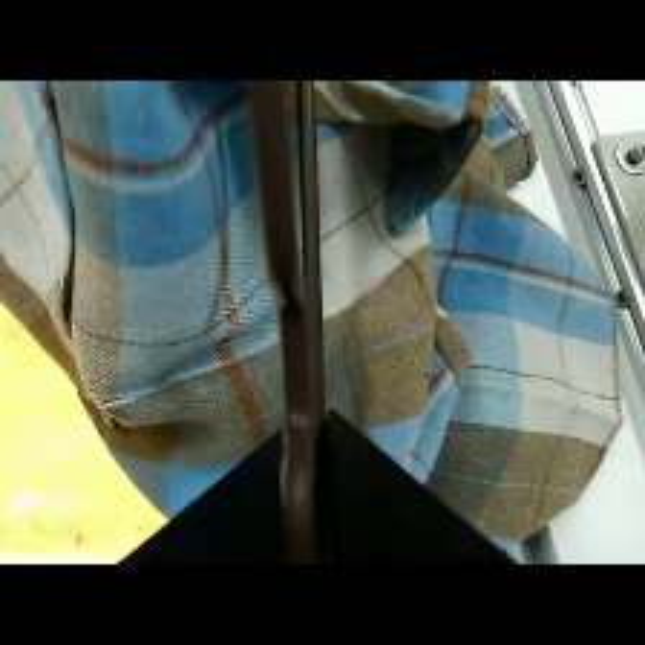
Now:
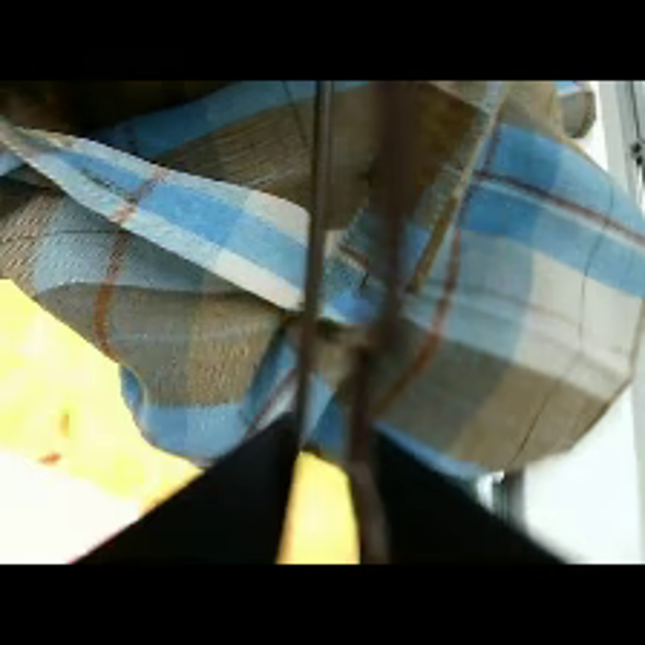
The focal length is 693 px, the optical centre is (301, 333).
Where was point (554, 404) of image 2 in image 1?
[560, 463]
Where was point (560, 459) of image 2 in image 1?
[576, 504]
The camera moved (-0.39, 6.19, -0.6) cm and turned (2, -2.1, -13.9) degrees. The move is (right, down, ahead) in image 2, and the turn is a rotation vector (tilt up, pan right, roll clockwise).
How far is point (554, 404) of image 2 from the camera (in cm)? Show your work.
In image 1: (560, 463)
Lens distortion: small
With the camera's turn undone = (560, 463) rotated by (-2, 2.1, 13.9) degrees = (549, 553)
Parallax in y = 553 - 404 = 149 px
Pixels from centre = 553 - 333 = 220 px
Depth = (focal length * move down - pixels from centre * move ahead) / parallax = (693 * 6.19 - 220 * (-0.6)) / 149 = (4289.67 - (-132)) / 149 = 4421.67 / 149 = 29.7 cm
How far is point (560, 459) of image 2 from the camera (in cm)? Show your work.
In image 1: (576, 504)
Lens distortion: small
With the camera's turn undone = (576, 504) rotated by (-2, 2.1, 13.9) degrees = (555, 598)
Parallax in y = 598 - 459 = 139 px
Pixels from centre = 598 - 333 = 265 px
Depth = (focal length * move down - pixels from centre * move ahead) / parallax = (693 * 6.19 - 265 * (-0.6)) / 139 = (4289.67 - (-159)) / 139 = 4448.67 / 139 = 32.0 cm
